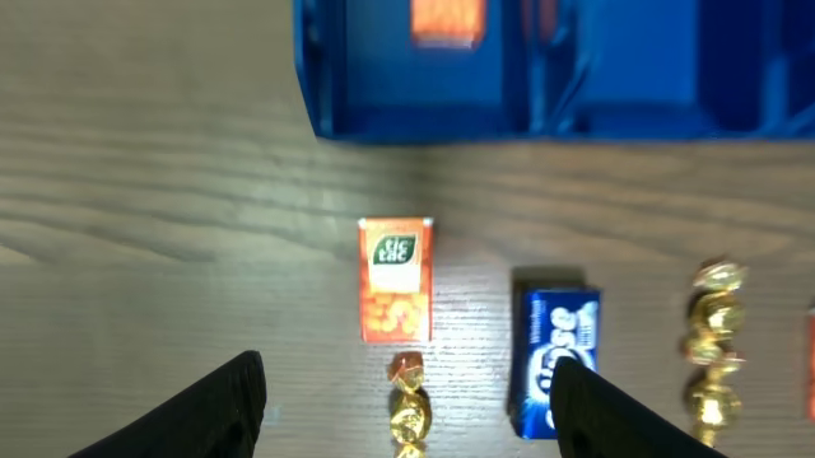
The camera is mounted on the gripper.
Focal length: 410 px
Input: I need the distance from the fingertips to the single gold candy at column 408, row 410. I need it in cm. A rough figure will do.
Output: 13 cm away.
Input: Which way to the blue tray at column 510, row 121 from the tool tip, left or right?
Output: Right, I think.
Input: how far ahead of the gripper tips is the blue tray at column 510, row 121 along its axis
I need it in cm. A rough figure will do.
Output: About 13 cm.
